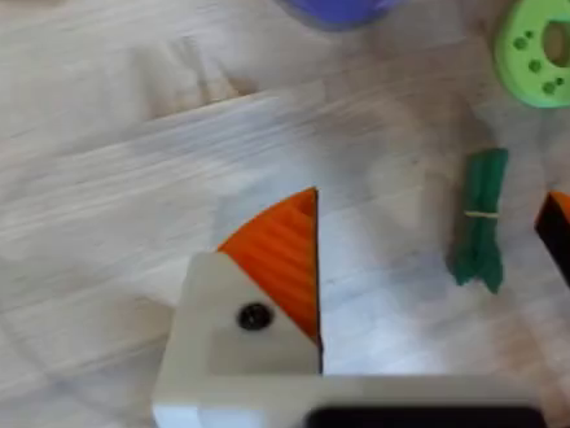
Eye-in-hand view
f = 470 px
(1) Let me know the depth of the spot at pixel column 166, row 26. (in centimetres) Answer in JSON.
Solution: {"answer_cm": 32.9}
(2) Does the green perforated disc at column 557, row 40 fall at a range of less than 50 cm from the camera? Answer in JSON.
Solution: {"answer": true}
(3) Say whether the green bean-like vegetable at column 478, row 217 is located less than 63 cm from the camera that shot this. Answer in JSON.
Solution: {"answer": true}
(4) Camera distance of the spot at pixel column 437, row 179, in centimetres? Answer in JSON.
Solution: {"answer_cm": 34.2}
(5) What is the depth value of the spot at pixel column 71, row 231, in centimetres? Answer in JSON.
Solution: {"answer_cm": 31.8}
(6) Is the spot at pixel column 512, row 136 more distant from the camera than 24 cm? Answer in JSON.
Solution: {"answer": true}
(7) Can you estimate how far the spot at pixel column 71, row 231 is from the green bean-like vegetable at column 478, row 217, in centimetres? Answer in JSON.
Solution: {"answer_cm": 27.6}
